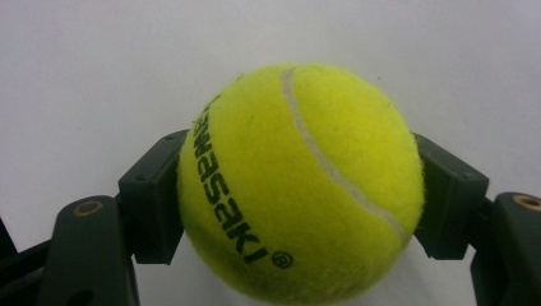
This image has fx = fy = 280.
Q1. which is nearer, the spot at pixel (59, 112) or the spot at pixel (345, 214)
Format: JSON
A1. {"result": "spot at pixel (345, 214)"}

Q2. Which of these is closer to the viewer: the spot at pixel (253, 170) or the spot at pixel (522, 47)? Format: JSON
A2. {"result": "spot at pixel (253, 170)"}

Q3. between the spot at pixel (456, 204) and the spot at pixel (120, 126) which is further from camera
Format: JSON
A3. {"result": "spot at pixel (120, 126)"}

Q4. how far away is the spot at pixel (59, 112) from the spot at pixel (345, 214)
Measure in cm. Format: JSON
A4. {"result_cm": 14.8}

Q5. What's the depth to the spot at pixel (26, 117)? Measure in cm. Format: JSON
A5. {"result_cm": 13.9}

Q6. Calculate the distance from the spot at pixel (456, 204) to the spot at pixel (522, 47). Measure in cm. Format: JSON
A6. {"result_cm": 9.8}

